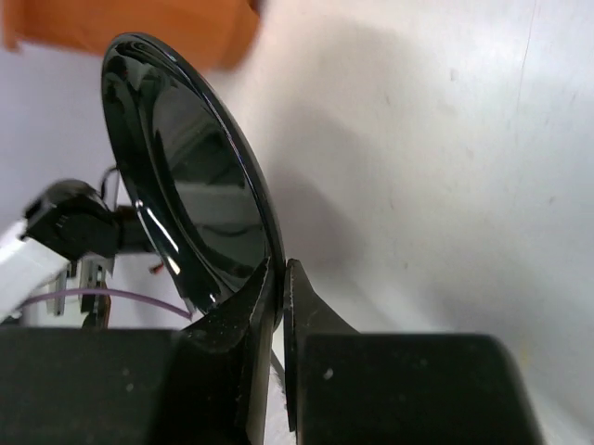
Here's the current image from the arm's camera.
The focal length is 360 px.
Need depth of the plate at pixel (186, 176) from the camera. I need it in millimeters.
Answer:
208 mm
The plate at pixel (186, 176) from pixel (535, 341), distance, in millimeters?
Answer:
184 mm
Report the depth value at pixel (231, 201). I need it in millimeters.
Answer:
188 mm
